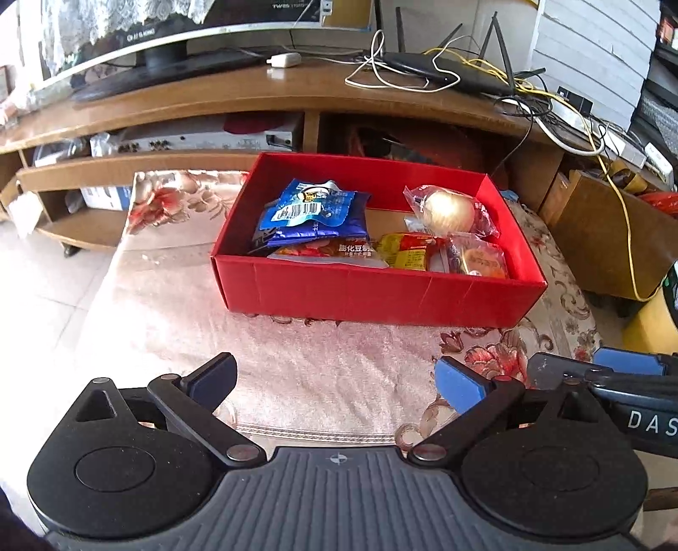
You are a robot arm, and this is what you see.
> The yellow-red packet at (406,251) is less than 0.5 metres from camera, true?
Yes
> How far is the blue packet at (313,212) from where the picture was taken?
About 0.240 metres
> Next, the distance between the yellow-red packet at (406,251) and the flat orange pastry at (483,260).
About 0.075 metres
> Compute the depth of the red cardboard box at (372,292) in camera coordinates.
About 0.245 metres
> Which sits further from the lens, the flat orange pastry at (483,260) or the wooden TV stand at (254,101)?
The wooden TV stand
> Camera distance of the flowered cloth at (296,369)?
About 0.247 metres
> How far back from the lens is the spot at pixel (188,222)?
About 0.353 metres
